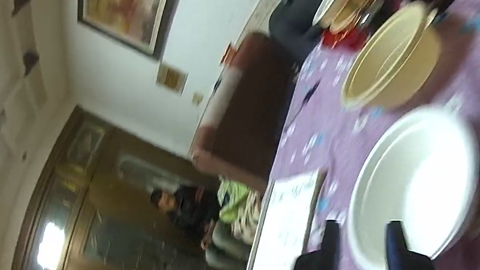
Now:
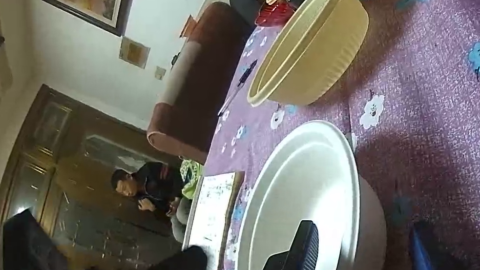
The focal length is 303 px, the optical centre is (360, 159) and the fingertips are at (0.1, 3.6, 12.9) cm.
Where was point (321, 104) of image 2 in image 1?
[405, 106]
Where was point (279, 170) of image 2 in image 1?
[386, 151]
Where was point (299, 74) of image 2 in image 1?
[398, 79]
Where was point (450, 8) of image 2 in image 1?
out of view
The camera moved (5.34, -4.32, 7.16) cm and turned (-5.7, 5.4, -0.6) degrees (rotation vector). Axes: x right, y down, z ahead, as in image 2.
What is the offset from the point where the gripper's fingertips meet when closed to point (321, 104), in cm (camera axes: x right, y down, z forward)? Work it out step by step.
Same point in image 1: (405, 106)
Lens distortion: small
With the camera's turn undone = (405, 106) rotated by (5.7, -5.4, 0.6) degrees = (378, 75)
Parallax in x = 378 - 321 = 57 px
Pixels from centre = 378 - 360 = 18 px
Depth = (focal length * move right - pixels from centre * move ahead) / parallax = (303 * 5.34 - 18 * 7.16) / 57 = (1618.02 - 128.88) / 57 = 1489.14 / 57 = 26.1 cm
Right of the camera = (x - centre x) * depth / focal length = (321 - 360) * 26.1 / 303 = -3.4 cm
Down from the camera = (y - centre y) * depth / focal length = (104 - 159) * 26.1 / 303 = -4.7 cm
Offset = (right, down, depth) - fingertips = (-3.4, -4.7, 26.1) - (0.1, 3.6, 12.9) = (-3.5, -8.3, 13.2) cm
Would the fingertips close on that exact spot? no
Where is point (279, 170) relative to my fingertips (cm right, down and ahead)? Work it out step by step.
Same point in image 1: (386, 151)
Lens distortion: small
With the camera's turn undone = (386, 151) rotated by (5.7, -5.4, 0.6) degrees = (358, 121)
Parallax in x = 358 - 279 = 79 px
Pixels from centre = 358 - 360 = -2 px
Depth = (focal length * move right - pixels from centre * move ahead) / parallax = (303 * 5.34 - (-2) * 7.16) / 79 = (1618.02 - (-14.32)) / 79 = 1632.34 / 79 = 20.7 cm
Right of the camera: about -5.7 cm
Down from the camera: about 0.8 cm
Offset = (right, down, depth) - fingertips = (-5.7, 0.8, 20.7) - (0.1, 3.6, 12.9) = (-5.8, -2.8, 7.8) cm
Would the fingertips close on that exact spot? no
